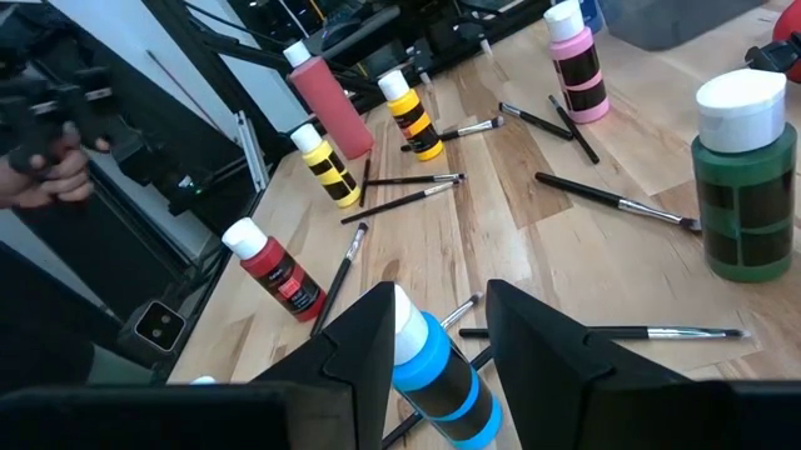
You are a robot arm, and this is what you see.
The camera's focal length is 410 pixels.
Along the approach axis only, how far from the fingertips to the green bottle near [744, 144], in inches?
2.5
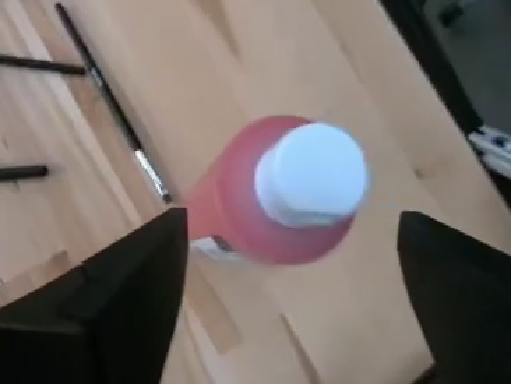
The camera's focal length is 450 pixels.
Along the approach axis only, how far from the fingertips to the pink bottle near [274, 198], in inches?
0.7
